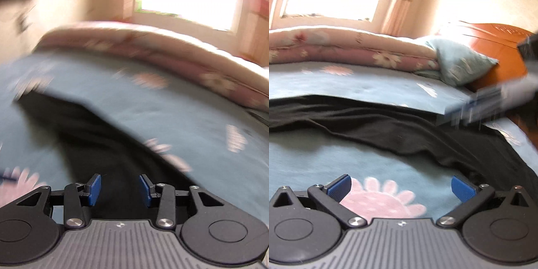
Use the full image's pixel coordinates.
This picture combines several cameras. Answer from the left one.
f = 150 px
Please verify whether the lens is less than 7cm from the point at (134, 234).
Yep.
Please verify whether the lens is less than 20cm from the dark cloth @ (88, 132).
Nope.
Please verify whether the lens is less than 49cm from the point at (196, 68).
Nope.
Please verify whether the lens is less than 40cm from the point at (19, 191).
Yep.
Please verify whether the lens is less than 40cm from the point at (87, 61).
Nope.
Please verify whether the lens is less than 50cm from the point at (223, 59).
Nope.
